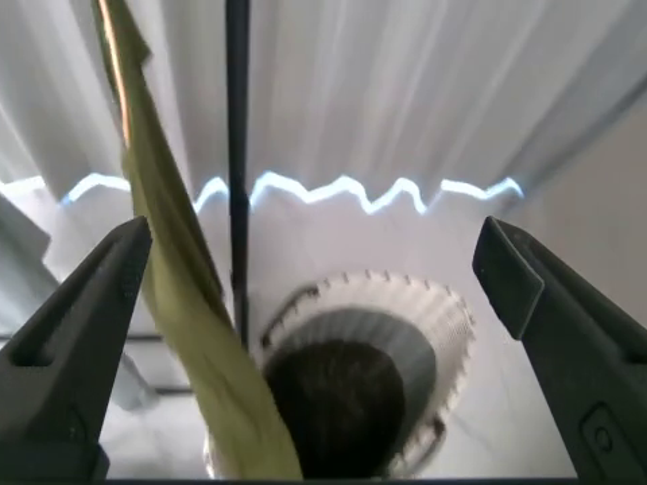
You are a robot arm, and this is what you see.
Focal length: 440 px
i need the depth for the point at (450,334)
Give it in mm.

Close to 894 millimeters.

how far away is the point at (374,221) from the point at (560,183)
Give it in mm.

The distance is about 552 millimeters.

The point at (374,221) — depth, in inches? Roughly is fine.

About 59 inches.

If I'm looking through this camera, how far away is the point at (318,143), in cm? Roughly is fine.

It's about 133 centimeters away.

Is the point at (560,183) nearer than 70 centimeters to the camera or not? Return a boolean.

False

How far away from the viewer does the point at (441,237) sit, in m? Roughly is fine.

1.52 meters, roughly.

